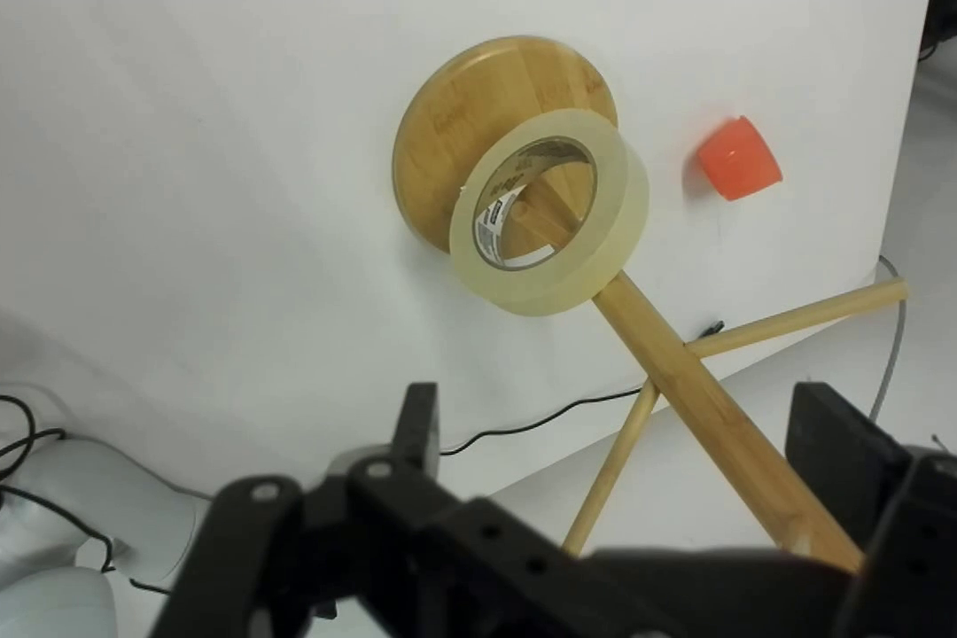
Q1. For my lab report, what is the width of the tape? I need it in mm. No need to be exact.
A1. About 109 millimetres.

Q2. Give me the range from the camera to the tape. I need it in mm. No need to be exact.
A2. About 345 millimetres.

